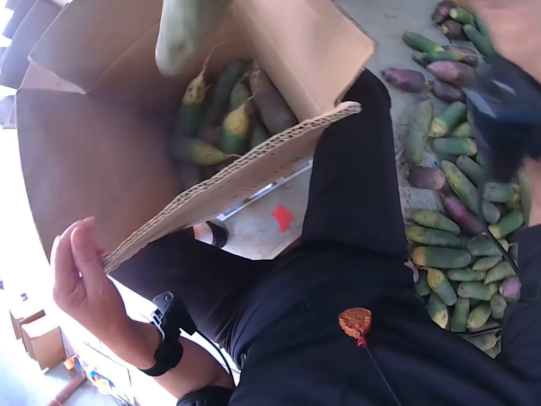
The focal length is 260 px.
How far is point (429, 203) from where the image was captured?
2.259 feet

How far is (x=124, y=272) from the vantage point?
366mm

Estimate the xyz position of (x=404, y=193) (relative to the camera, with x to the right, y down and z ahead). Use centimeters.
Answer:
(40.2, -3.2, 70.8)

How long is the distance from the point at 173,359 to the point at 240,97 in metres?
0.542

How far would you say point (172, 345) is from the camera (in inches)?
10.04

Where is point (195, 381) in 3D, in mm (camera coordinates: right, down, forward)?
(-103, 225, 265)

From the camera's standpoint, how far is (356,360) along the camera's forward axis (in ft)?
0.603

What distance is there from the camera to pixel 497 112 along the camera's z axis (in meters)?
0.060

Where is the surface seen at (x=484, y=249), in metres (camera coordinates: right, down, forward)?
(0.616, 0.130, 0.553)

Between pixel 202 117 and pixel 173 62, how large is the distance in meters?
0.404

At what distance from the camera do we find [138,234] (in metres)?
0.176

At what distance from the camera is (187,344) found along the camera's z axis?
0.935 feet

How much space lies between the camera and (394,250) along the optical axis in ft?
1.329

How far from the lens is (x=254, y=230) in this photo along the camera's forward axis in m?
0.772
